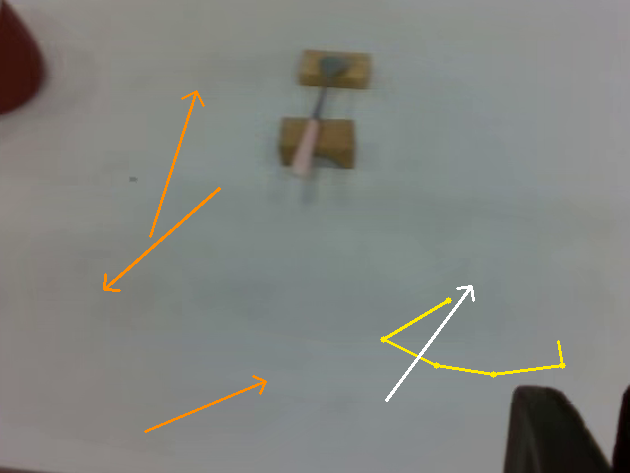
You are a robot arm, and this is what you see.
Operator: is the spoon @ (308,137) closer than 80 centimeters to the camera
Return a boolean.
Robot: True
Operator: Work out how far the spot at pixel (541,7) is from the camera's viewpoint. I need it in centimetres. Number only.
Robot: 63.1
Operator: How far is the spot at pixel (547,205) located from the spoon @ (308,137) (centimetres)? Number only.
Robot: 19.0
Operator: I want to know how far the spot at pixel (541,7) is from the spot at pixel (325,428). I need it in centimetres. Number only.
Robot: 42.7
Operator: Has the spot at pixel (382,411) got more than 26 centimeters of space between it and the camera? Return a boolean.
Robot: True
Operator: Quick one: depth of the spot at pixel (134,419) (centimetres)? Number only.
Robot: 46.5
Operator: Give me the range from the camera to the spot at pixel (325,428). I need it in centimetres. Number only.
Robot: 45.3
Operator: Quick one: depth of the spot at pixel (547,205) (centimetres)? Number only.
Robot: 52.7
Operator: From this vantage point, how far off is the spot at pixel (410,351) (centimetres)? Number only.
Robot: 47.6
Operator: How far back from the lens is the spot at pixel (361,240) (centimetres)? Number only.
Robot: 52.3
